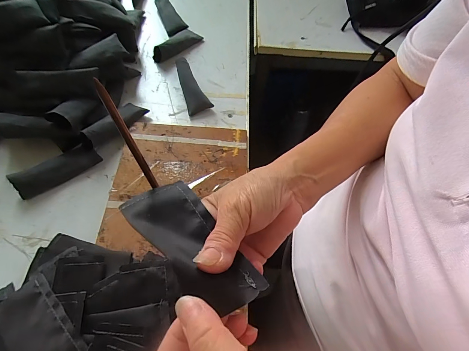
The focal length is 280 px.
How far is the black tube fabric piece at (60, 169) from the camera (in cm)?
37.1
